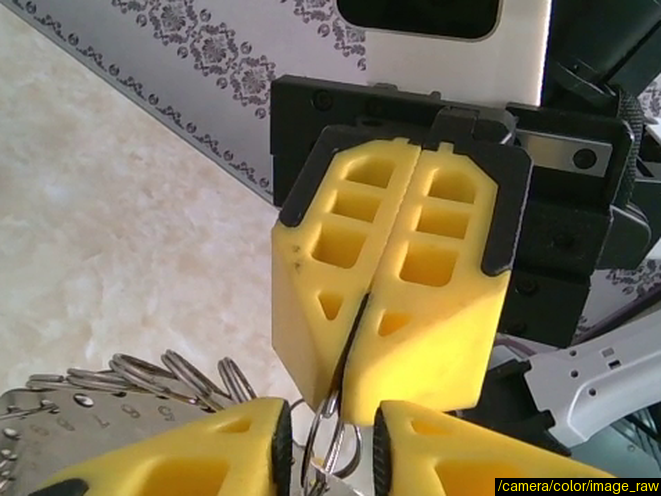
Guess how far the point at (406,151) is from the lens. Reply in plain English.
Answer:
From where the picture was taken, the point at (406,151) is about 5.2 inches away.
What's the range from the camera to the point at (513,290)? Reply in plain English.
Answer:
The point at (513,290) has a depth from the camera of 6.4 inches.
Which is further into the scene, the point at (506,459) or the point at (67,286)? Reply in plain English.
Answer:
Given the point at (506,459) and the point at (67,286), the farther one from the lens is the point at (67,286).
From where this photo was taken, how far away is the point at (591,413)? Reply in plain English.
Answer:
From the viewpoint of this photo, the point at (591,413) is 16.7 inches away.
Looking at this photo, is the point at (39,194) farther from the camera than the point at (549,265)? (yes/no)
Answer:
Yes
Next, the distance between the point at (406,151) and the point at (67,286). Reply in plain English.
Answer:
The distance from the point at (406,151) to the point at (67,286) is 14.1 inches.
